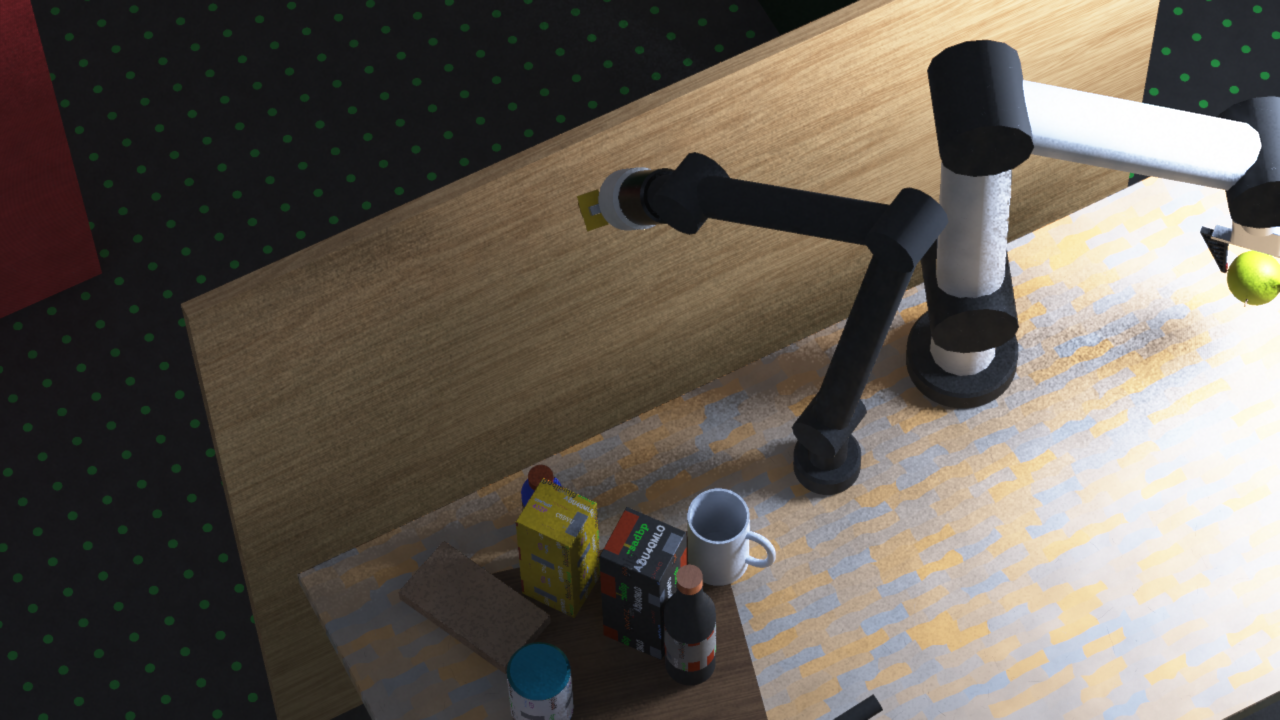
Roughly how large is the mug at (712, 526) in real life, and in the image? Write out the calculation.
True size ≈ 10.9 cm
Endpoints: (695, 498), (742, 573)
Size in the image = √((742 - 695)² + (573 - 498)²) = 89 px
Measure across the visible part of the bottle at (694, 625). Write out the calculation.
True size ≈ 5.9 cm
Endpoints: (664, 625), (715, 625)
Size in the image = 715 - 664 = 51 px
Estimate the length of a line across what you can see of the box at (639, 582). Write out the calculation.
True size ≈ 8.9 cm
Endpoints: (600, 572), (675, 591)
Size in the image = √((675 - 600)² + (591 - 572)²) = 77 px
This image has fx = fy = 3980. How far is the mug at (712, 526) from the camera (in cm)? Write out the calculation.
Distance from the camera = focal length · true size / size in the image = 3980 · 10.9 / 89 = 487.4 cm
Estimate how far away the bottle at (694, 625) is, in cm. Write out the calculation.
Distance from the camera = focal length · true size / size in the image = 3980 · 5.9 / 51 = 460.4 cm
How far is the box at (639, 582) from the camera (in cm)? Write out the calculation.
Distance from the camera = focal length · true size / size in the image = 3980 · 8.9 / 77 = 460.0 cm
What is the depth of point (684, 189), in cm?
439.2
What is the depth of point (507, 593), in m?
4.742
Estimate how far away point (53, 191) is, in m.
5.810
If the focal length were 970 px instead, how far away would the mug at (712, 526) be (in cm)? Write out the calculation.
Distance from the camera = focal length · true size / size in the image = 970 · 10.9 / 89 = 118.8 cm
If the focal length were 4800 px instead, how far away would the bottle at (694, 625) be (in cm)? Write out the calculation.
Distance from the camera = focal length · true size / size in the image = 4800 · 5.9 / 51 = 555.3 cm
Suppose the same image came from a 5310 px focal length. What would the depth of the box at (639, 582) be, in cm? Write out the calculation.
Distance from the camera = focal length · true size / size in the image = 5310 · 8.9 / 77 = 613.8 cm
